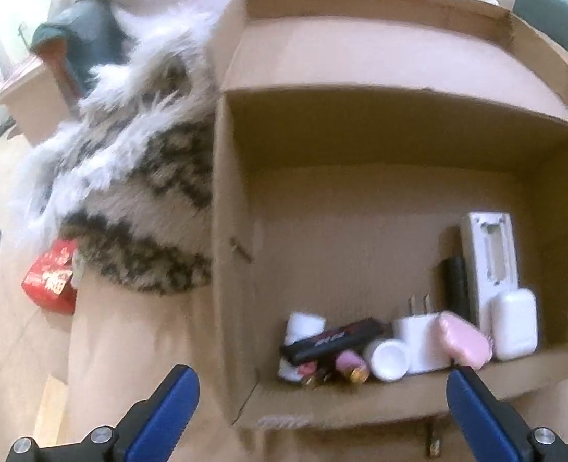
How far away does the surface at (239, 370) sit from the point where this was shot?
0.165 m

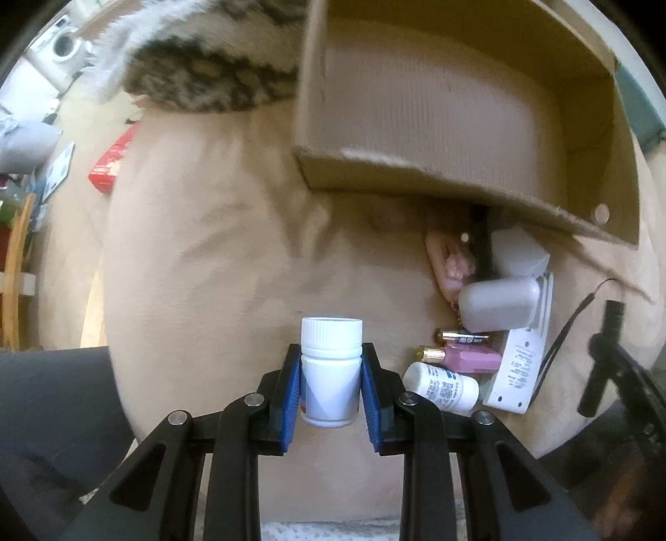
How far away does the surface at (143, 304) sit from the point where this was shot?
0.146 m

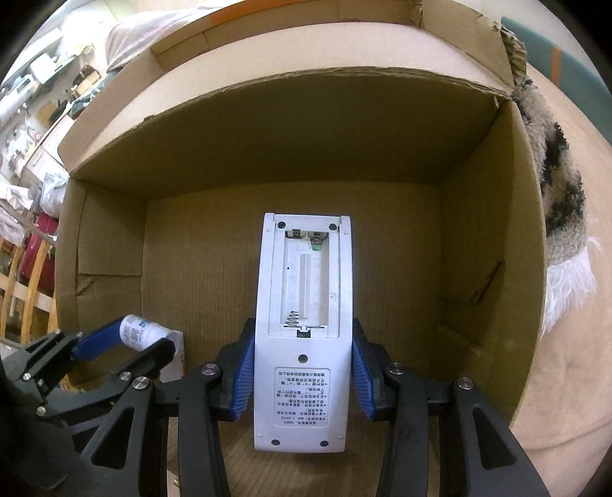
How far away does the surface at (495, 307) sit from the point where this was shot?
0.072 m

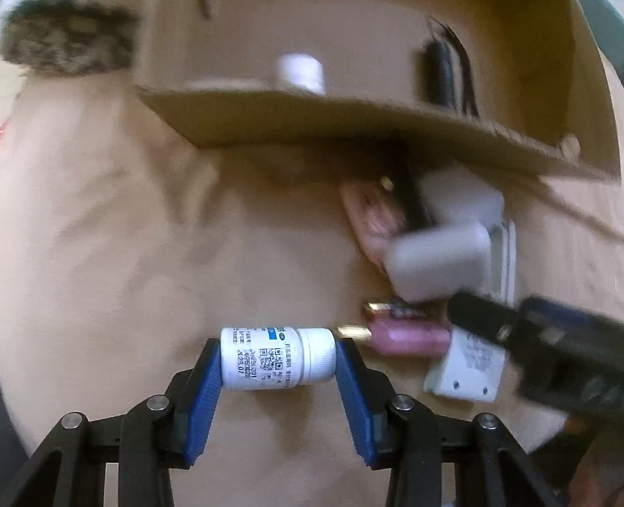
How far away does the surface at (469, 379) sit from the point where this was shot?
0.137 m

